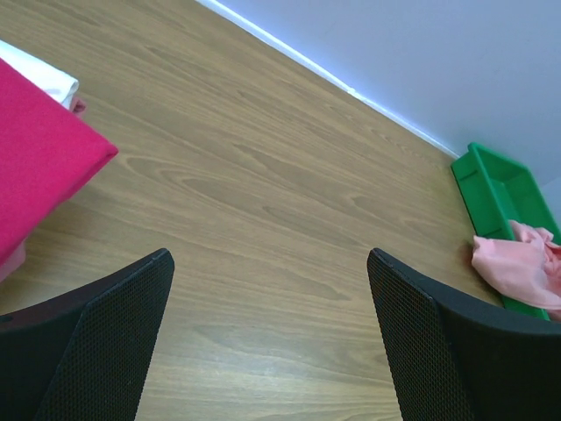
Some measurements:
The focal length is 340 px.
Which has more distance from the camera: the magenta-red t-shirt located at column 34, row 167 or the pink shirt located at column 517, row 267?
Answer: The pink shirt
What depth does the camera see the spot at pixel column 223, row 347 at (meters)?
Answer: 0.307 m
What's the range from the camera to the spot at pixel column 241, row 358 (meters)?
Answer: 0.311 m
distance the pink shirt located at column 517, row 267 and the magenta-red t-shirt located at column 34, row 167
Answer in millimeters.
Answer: 633 mm
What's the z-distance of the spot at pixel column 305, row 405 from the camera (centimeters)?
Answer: 32.4 cm
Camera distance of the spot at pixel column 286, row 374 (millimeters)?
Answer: 328 mm
